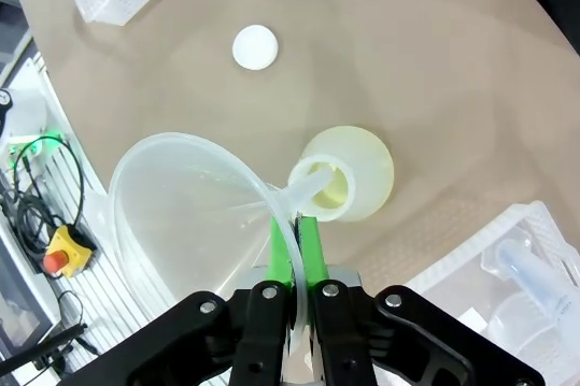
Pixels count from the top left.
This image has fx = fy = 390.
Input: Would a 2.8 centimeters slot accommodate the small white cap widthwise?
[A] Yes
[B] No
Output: [B]
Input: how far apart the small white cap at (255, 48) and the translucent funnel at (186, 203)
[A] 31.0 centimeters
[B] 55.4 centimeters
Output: [A]
